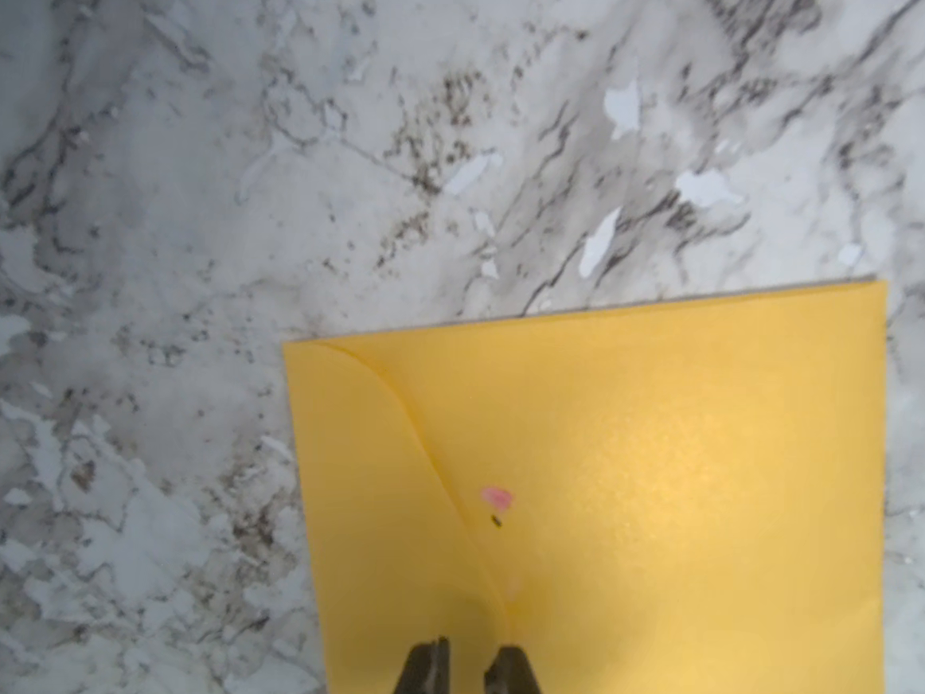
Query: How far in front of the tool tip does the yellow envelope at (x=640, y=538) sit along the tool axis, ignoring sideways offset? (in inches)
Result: That'd be 0.5 in.
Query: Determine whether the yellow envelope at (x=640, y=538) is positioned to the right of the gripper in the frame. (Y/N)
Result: Y
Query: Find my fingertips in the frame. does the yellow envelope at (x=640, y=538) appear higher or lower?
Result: The yellow envelope at (x=640, y=538) is higher in the frame.
